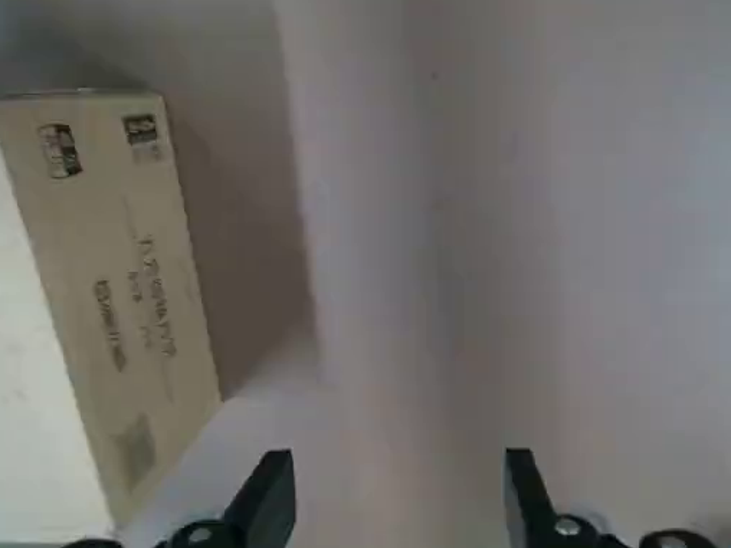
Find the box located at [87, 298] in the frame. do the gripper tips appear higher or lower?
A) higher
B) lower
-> B
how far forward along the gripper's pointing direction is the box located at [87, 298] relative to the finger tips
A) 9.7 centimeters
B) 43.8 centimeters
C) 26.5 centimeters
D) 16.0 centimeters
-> C
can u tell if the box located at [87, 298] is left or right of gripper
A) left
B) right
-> A
